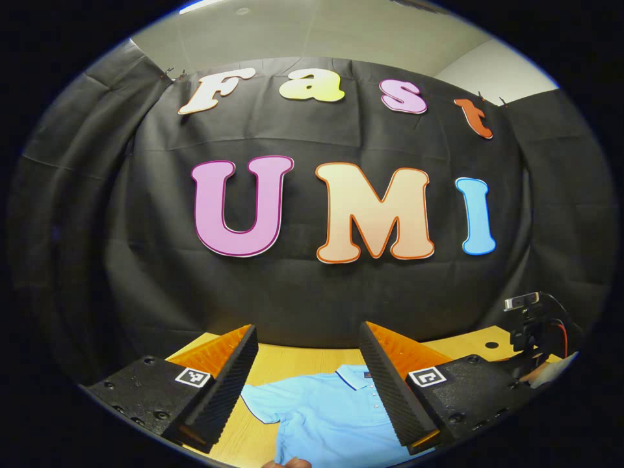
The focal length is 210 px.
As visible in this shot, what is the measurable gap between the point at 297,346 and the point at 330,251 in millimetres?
347

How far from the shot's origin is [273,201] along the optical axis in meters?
0.53

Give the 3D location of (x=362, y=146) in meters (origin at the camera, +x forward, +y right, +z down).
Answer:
(0.563, 0.152, -0.299)

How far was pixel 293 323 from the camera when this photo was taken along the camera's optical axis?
1.745 feet

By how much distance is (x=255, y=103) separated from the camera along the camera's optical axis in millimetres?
592

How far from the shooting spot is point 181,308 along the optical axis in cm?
54.1

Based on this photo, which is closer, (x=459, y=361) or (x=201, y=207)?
(x=459, y=361)

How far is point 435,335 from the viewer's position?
51.7 centimetres

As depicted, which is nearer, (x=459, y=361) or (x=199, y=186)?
(x=459, y=361)

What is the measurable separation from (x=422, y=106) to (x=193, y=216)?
0.93 m

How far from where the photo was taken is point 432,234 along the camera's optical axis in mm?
517

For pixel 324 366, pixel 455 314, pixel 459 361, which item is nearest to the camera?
pixel 459 361

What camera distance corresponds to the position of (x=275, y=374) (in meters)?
0.39

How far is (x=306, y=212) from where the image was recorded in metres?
0.53

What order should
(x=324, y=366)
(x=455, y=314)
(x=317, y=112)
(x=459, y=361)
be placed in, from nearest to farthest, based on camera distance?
(x=459, y=361), (x=324, y=366), (x=455, y=314), (x=317, y=112)

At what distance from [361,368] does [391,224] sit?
1.426 ft

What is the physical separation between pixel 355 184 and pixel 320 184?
3.79 inches

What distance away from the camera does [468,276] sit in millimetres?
492

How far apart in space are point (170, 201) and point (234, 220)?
0.25 meters

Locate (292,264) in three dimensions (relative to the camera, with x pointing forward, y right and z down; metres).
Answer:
(0.521, -0.050, 0.087)

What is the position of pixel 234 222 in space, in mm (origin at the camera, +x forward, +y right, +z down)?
(539, -210, -36)

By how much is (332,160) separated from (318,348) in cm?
62.6

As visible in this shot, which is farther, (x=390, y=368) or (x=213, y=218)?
(x=213, y=218)
